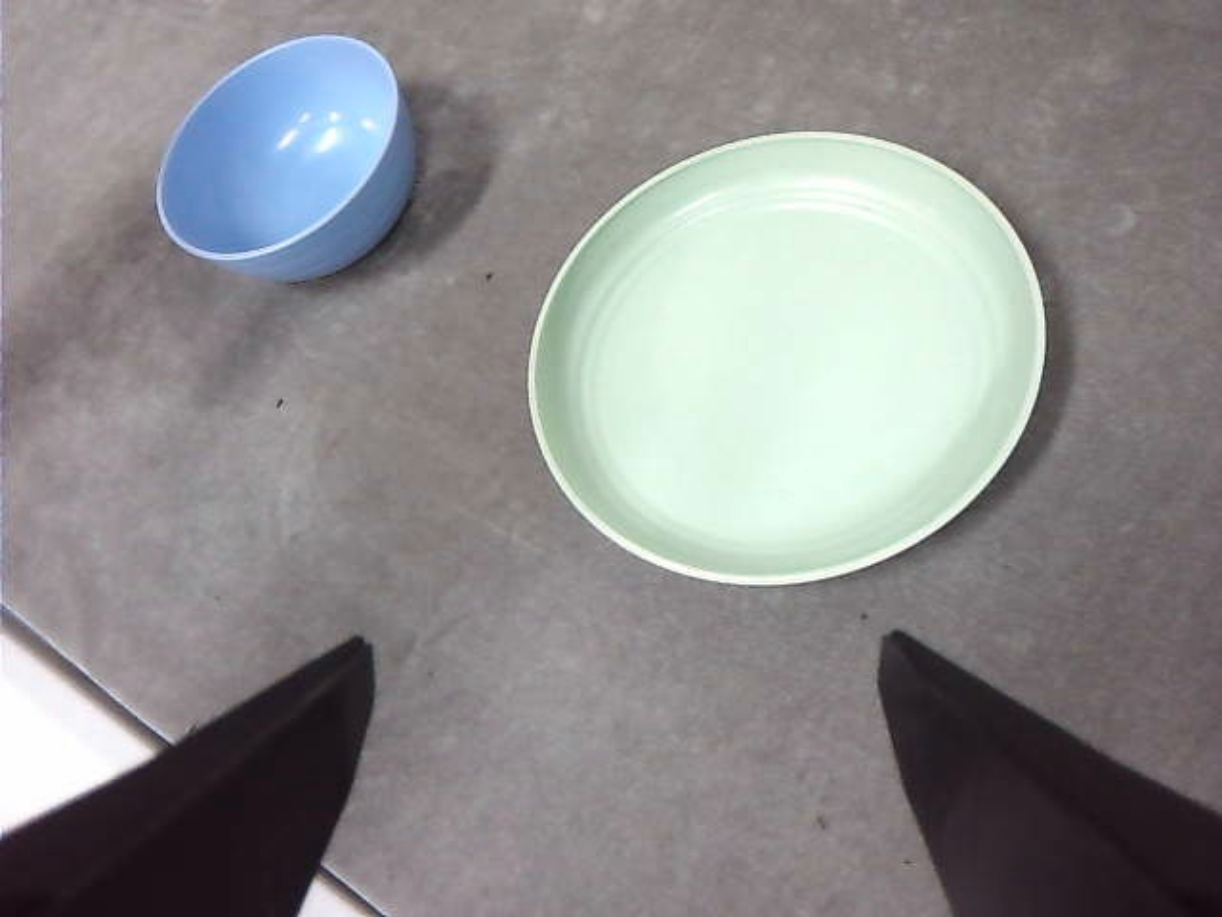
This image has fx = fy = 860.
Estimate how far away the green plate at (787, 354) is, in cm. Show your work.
Actual size ≈ 19.8 cm
Edges: (529, 359), (1045, 359)
Size in pixels = 1045 - 529 = 516 px
Distance from the camera = focal length * actual size / size in pixels = 860 * 19.8 / 516 = 33.0 cm
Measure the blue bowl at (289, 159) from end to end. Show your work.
Actual size ≈ 13.3 cm
Edges: (165, 228), (408, 107)
Size in pixels = sqrt((408 - 165)^2 + (228 - 107)^2) = 271 px
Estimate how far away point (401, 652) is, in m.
0.36
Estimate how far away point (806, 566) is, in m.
0.31
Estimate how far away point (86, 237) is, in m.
0.53
